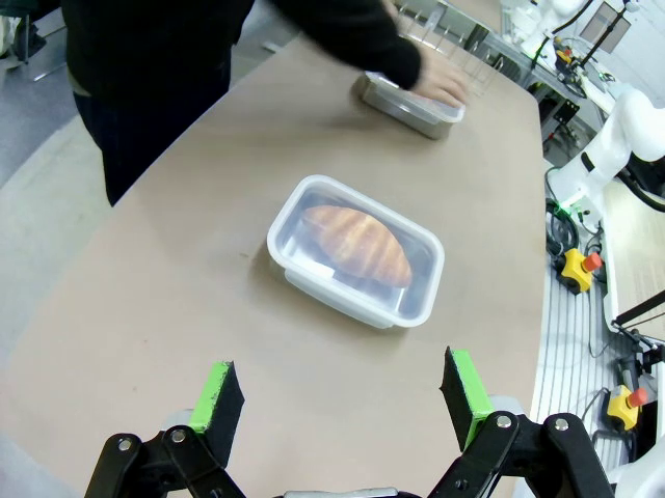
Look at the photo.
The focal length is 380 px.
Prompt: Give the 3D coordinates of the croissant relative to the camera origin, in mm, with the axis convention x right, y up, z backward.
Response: (22, 18, -422)

